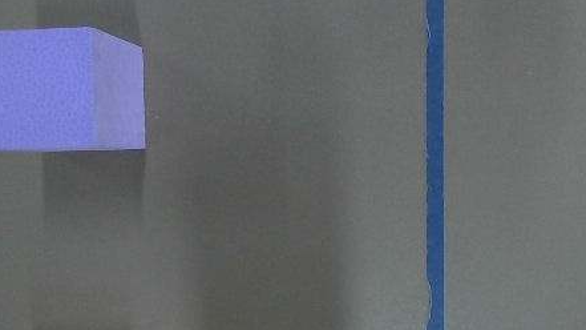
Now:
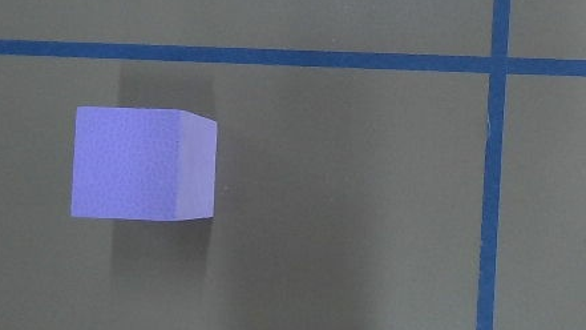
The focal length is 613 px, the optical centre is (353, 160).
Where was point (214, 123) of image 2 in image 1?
[139, 48]
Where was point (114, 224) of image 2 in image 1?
[43, 160]
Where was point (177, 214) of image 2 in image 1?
[95, 140]
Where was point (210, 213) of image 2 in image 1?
[142, 144]
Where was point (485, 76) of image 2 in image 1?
out of view
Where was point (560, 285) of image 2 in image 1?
[511, 194]
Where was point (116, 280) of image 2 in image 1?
[50, 221]
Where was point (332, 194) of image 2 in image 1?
[269, 116]
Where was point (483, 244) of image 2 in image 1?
[429, 157]
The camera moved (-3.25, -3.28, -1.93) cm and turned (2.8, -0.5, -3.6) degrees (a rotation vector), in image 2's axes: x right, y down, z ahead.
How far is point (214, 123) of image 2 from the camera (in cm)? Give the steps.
Same point in image 1: (139, 48)
Lens distortion: small
Without the rotation = (139, 48) rotated by (-2.8, 0.5, 3.6) degrees = (153, 66)
Disparity in x = 153 - 214 = -61 px
Pixels from centre = 153 - 353 = -200 px
Depth = (focal length * move right - pixels from centre * move ahead) / disparity = (613 * (-3.25) - (-200) * (-1.93)) / (-61) = (-1992.25 - 386) / (-61) = -2378.25 / (-61) = 39.0 cm
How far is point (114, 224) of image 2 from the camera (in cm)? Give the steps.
Same point in image 1: (43, 160)
Lens distortion: small
Without the rotation = (43, 160) rotated by (-2.8, 0.5, 3.6) degrees = (49, 171)
Disparity in x = 49 - 114 = -65 px
Pixels from centre = 49 - 353 = -304 px
Depth = (focal length * move right - pixels from centre * move ahead) / disparity = (613 * (-3.25) - (-304) * (-1.93)) / (-65) = (-1992.25 - 586.72) / (-65) = -2578.97 / (-65) = 39.7 cm
